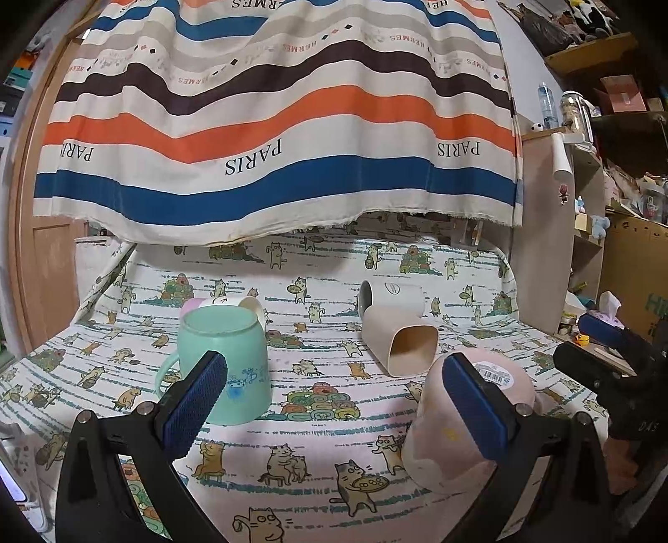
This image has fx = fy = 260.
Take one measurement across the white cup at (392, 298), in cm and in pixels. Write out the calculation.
Physical span ≈ 13.1 cm
Opposite edges: (357, 299), (423, 298)
Span in the image = √((423 - 357)² + (299 - 298)²) = 66 px
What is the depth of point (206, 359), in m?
0.097
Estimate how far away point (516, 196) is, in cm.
50.7
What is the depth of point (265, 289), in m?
0.484
